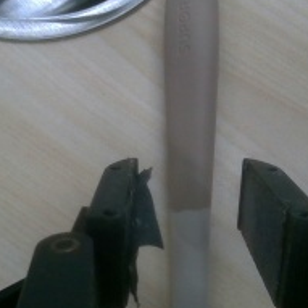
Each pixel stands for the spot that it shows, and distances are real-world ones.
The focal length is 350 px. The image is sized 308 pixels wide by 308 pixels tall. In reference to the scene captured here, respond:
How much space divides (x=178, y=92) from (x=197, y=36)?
0.029 metres

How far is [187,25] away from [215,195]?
78mm

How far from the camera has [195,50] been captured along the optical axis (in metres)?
0.158

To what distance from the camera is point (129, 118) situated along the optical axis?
15.3cm

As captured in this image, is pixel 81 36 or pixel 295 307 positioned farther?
pixel 81 36

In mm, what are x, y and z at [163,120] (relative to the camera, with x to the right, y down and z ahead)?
(4, -15, 154)

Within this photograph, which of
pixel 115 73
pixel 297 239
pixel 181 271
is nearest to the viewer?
pixel 297 239

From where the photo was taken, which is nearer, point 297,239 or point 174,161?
point 297,239

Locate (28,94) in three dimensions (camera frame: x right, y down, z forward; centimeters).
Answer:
(-5.5, -2.6, 15.5)

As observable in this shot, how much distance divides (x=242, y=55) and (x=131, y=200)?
4.11 inches

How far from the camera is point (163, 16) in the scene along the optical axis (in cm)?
16.4

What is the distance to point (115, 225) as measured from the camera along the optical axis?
0.073 meters

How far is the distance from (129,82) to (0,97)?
0.187ft

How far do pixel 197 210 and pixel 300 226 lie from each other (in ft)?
0.231

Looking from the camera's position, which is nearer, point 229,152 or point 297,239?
point 297,239

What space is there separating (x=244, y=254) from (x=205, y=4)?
11.3cm

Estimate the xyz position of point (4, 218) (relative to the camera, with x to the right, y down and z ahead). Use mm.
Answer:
(-61, 26, 143)

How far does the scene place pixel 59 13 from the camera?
160 millimetres

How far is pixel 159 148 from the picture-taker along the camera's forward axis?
5.92 inches

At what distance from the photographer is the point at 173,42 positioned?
0.522 feet

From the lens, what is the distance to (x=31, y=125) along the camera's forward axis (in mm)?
152

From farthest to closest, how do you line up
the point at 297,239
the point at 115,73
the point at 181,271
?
the point at 115,73 > the point at 181,271 > the point at 297,239

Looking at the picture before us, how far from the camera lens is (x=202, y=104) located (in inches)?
5.98
